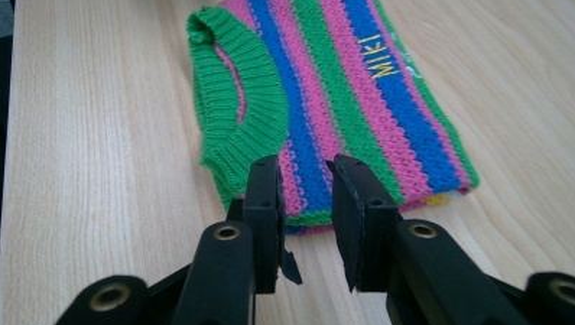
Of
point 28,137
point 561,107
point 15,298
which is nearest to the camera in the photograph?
point 15,298

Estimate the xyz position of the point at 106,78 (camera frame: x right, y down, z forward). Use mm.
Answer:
(-105, -49, 179)

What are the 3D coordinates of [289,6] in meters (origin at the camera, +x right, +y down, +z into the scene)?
(0.001, -0.100, 0.200)

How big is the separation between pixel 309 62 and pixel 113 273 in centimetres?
14.8

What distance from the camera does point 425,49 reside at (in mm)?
233

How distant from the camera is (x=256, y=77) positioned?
0.176 m

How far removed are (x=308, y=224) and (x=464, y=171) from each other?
7.8cm

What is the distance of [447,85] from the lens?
0.218 meters

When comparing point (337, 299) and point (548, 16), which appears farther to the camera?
point (548, 16)

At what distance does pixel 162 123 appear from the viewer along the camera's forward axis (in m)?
0.170

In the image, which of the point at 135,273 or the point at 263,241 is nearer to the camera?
the point at 263,241

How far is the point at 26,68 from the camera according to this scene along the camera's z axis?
175mm

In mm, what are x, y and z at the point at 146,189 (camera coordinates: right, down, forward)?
(-69, 13, 152)

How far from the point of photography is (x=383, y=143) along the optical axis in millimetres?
158

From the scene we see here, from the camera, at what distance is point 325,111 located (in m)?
0.168

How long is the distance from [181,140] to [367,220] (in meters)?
0.124

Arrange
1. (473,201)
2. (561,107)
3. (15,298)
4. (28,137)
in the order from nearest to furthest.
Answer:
(15,298) → (28,137) → (473,201) → (561,107)

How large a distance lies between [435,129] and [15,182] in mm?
204

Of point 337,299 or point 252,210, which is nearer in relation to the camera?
point 252,210

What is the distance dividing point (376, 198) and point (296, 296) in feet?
0.276

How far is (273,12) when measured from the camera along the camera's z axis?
0.199 m

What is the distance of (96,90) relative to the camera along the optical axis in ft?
0.571

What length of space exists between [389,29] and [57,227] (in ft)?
0.670
